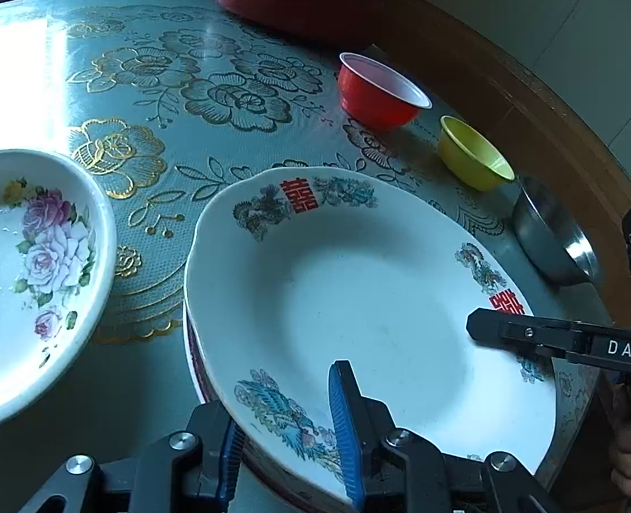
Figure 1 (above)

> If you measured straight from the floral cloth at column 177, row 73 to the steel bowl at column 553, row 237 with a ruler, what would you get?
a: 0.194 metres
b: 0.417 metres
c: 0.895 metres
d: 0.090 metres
b
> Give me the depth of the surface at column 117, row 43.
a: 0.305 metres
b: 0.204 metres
a
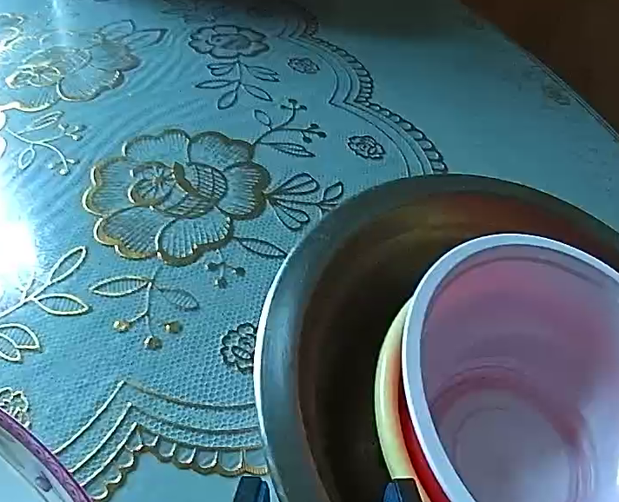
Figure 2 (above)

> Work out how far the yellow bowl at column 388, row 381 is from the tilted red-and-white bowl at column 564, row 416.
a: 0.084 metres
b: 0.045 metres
a
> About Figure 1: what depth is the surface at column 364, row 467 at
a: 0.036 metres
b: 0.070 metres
b
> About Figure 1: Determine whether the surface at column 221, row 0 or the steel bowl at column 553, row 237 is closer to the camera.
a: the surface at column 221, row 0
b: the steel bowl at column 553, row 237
b
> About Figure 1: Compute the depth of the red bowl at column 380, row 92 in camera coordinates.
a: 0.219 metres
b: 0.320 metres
b
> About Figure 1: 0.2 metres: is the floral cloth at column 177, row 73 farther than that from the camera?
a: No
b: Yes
b
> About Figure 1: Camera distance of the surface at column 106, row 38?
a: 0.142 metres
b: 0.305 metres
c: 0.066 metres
b
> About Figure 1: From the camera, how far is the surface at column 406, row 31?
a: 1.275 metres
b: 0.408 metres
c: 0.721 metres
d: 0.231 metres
a
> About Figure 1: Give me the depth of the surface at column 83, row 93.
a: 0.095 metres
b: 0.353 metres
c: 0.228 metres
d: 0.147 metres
c
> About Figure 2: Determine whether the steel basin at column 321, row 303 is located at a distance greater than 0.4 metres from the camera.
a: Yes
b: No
b
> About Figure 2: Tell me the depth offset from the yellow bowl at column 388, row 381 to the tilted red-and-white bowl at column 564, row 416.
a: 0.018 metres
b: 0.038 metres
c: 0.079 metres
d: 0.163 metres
b
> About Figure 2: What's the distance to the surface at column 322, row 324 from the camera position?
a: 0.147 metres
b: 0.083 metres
a
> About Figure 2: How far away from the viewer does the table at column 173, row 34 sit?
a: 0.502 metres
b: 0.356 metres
b
